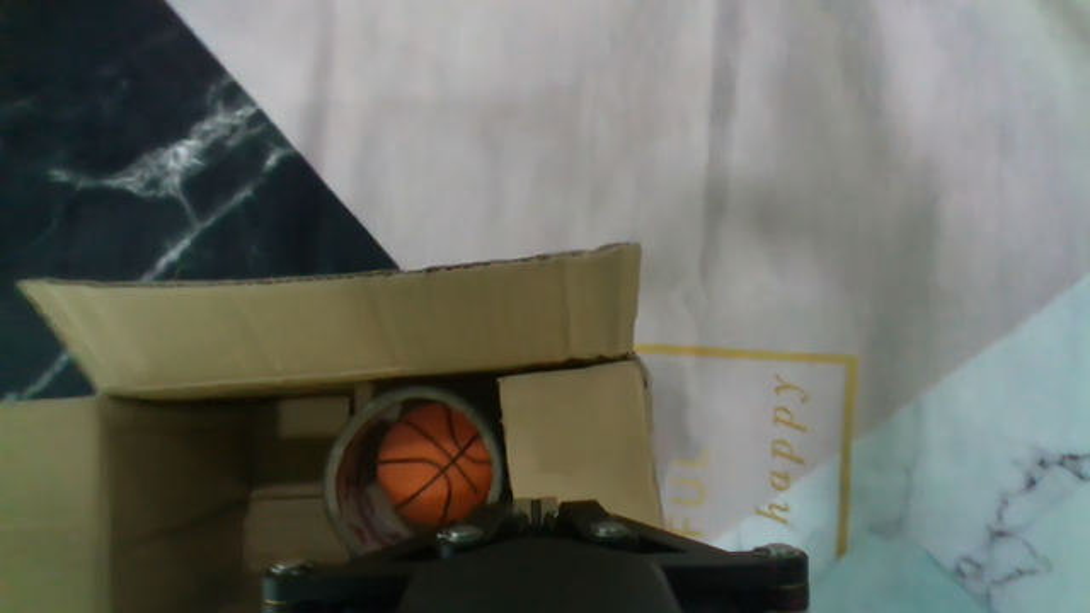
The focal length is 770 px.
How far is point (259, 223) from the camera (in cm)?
43.5
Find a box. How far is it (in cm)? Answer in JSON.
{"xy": [160, 491], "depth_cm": 32.0}
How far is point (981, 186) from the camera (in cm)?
42.9
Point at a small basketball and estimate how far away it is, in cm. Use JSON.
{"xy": [433, 475], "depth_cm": 35.8}
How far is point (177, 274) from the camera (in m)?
0.43
